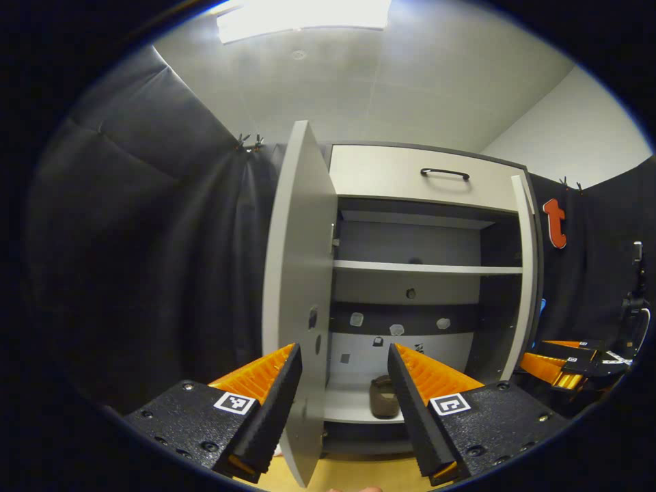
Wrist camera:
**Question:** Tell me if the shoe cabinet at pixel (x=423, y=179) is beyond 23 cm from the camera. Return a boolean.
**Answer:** True

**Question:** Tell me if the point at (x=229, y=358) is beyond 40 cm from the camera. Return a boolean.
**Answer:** True

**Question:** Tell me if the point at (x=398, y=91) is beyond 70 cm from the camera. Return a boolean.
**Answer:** True

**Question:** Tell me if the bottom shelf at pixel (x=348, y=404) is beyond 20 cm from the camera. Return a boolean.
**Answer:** True

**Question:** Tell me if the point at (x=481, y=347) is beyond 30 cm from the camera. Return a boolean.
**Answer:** True

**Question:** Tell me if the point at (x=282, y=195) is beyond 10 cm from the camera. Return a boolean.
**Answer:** True

